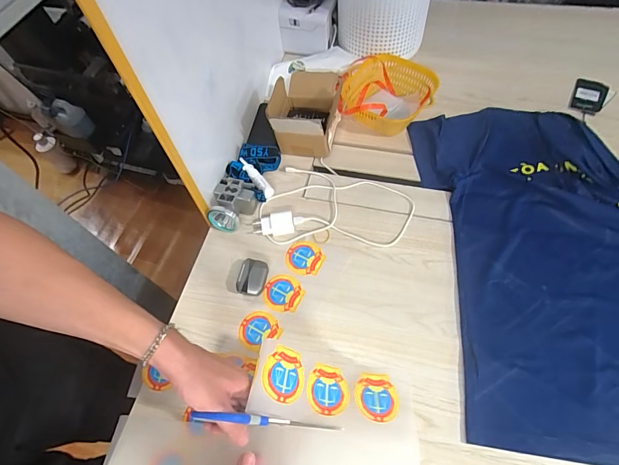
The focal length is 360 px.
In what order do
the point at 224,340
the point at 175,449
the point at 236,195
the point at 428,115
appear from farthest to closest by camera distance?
the point at 428,115
the point at 236,195
the point at 224,340
the point at 175,449

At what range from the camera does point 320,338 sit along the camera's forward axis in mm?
567

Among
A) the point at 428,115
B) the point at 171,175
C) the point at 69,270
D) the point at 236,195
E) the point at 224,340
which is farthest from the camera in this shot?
the point at 171,175

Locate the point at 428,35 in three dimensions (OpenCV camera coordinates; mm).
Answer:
(310, -513, 946)

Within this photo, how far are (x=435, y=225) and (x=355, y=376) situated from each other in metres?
0.298

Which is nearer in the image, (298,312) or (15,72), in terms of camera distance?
(298,312)

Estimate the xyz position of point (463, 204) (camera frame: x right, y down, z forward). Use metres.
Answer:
(0.281, -0.052, 0.663)

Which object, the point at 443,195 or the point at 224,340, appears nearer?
the point at 224,340

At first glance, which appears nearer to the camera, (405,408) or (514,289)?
(405,408)

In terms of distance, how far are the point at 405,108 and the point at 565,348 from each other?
1.738 ft

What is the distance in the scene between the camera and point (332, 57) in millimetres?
845

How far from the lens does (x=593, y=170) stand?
666 millimetres

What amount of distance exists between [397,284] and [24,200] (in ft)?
1.837

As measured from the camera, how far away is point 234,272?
0.626 metres

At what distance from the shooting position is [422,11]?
2.422 ft

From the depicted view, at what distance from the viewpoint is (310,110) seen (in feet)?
2.429

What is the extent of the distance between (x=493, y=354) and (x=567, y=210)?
1.017 ft

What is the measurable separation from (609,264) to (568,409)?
25.7 centimetres

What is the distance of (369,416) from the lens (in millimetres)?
490

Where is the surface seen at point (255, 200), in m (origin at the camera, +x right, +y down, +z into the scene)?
(-0.100, -0.060, 0.679)

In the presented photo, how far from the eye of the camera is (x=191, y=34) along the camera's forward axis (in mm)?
497

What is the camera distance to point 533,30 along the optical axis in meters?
0.906

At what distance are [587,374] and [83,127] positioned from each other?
5.629ft
